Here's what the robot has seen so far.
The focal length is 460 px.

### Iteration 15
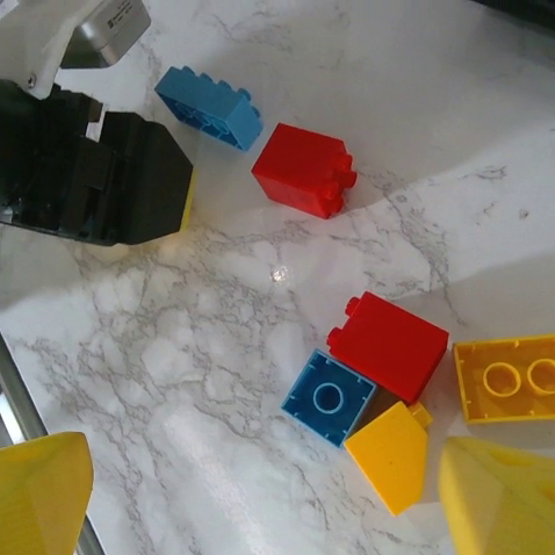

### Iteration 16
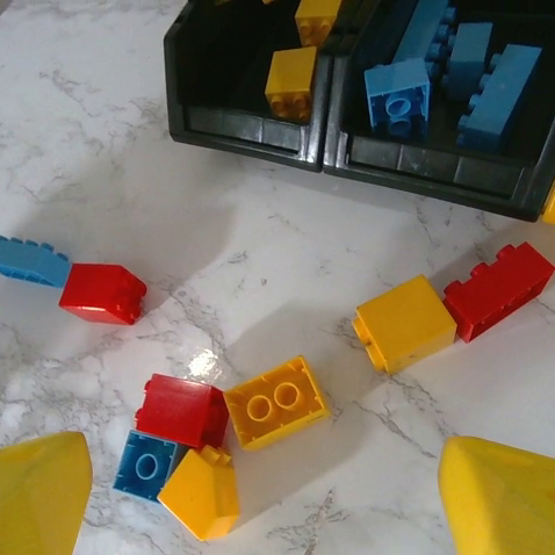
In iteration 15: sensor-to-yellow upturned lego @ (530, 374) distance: 17.4 cm
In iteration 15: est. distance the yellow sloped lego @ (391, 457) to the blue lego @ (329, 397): 3.7 cm
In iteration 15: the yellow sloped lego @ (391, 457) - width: 2.8 cm
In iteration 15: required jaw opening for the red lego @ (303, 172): 5.2 cm
